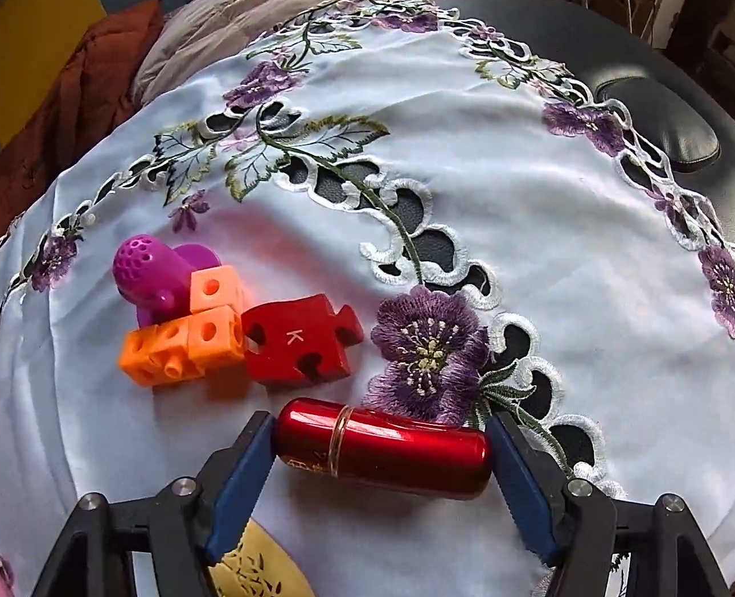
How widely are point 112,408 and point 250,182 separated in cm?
14.2

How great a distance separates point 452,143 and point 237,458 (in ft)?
0.58

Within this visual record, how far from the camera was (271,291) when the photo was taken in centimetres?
15.4

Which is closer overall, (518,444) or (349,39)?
(518,444)

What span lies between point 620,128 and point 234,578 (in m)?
0.32

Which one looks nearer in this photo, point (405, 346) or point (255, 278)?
point (405, 346)

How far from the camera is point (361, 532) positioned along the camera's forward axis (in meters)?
0.11

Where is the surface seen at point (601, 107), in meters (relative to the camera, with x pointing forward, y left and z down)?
(0.183, -0.166, -0.143)

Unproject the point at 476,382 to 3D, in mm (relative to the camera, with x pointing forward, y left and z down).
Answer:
(123, -40, 31)

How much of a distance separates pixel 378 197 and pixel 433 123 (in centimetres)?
6.3

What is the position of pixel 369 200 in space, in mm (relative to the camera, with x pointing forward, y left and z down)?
(169, -1, -48)

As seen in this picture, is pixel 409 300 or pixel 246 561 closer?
pixel 246 561

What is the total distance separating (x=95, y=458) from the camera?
128mm

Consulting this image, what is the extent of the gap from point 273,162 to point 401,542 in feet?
0.63

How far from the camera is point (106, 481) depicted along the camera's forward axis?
0.12m

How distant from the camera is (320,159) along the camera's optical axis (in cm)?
18.0

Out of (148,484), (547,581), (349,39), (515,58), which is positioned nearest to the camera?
(547,581)

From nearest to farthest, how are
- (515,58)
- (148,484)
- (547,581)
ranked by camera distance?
(547,581) → (148,484) → (515,58)

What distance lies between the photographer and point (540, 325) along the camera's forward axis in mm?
131

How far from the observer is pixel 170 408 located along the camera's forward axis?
13.8cm

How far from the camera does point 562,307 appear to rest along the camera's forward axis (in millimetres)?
133

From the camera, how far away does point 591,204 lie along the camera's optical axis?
0.15 m

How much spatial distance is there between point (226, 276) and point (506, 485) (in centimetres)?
13.1
